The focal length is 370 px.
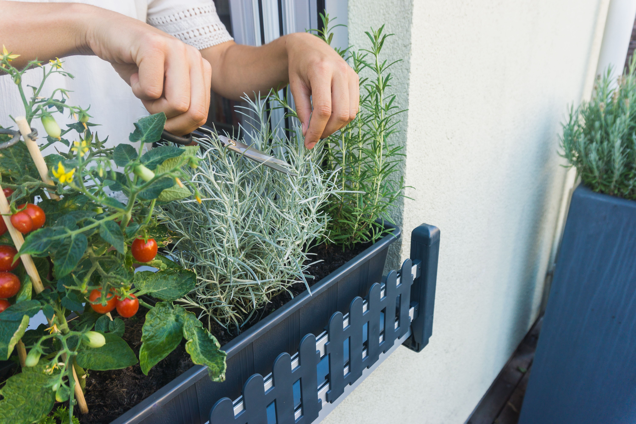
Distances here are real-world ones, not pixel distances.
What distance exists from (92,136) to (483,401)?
5.83ft

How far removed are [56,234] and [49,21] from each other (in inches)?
11.4

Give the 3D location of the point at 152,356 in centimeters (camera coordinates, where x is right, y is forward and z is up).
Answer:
(-14, 31, -12)

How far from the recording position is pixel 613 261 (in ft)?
3.86

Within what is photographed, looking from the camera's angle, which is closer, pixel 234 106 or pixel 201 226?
pixel 201 226

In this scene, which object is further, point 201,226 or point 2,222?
point 201,226

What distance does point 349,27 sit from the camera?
0.67 m

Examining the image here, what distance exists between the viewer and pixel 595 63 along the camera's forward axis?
149 cm

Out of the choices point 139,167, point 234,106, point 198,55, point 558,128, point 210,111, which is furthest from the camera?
point 558,128

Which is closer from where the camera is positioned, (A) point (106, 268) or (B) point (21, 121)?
(B) point (21, 121)

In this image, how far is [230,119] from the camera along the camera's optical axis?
1.09 m

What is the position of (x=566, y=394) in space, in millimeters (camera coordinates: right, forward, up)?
(903, 1353, -663)

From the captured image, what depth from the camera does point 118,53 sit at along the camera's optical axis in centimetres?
38

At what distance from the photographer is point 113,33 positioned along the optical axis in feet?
1.22

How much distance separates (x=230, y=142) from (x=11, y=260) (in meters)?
0.24

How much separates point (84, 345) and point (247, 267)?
161mm

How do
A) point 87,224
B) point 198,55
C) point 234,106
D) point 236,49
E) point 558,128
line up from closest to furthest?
point 87,224 < point 198,55 < point 234,106 < point 236,49 < point 558,128

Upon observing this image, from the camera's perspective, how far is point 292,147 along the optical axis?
0.50 m

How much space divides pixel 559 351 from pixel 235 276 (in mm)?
1411

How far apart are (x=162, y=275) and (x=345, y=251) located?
1.06 feet

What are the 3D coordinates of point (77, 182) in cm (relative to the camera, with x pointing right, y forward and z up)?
(-22, 34, 3)

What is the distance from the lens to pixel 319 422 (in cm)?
56

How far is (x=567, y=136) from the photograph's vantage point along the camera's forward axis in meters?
1.23
